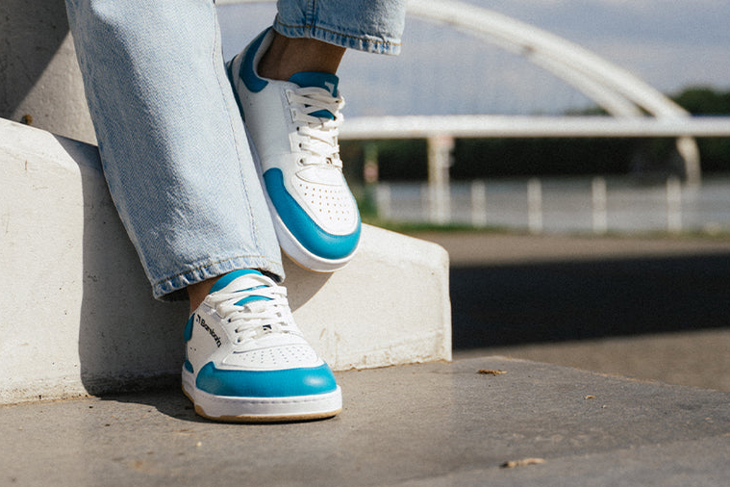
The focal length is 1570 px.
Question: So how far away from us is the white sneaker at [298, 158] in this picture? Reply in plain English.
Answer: About 1.35 m.

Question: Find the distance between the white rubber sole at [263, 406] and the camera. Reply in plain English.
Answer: The camera is 1.20 m from the white rubber sole at [263, 406].

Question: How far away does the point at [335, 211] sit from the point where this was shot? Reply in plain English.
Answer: Looks like 1.37 m.

